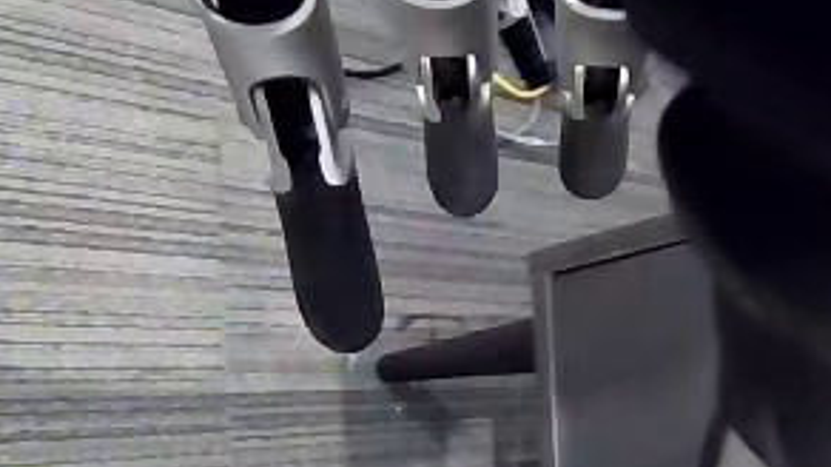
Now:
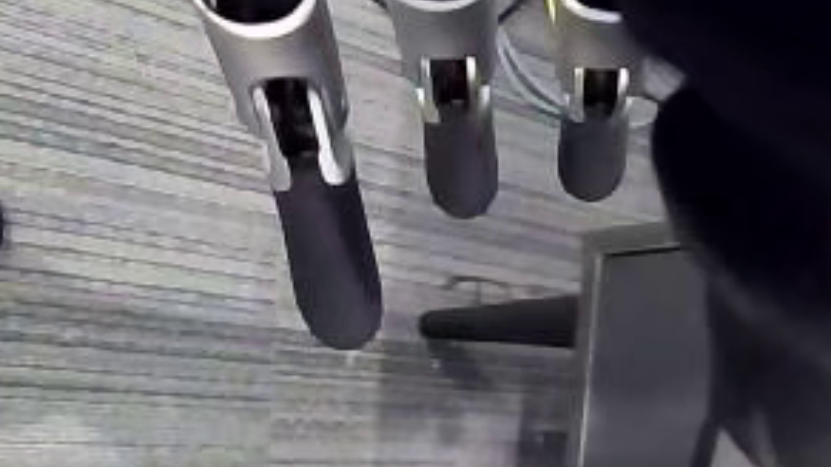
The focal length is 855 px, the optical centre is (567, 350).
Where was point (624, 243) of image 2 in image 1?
[571, 258]
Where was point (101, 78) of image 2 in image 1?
[10, 160]
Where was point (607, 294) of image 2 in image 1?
[560, 314]
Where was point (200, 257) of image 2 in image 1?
[138, 331]
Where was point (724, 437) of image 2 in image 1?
on the gripper
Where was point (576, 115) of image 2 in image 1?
on the gripper
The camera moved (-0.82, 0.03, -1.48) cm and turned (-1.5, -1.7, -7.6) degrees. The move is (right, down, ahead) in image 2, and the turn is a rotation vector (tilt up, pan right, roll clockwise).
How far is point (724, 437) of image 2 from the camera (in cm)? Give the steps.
Same point in image 1: it moves with the camera, so can't triangulate
Estimated depth: about 7.8 cm
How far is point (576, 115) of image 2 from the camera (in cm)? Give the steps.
Same point in image 1: it moves with the camera, so can't triangulate
Estimated depth: about 15.0 cm
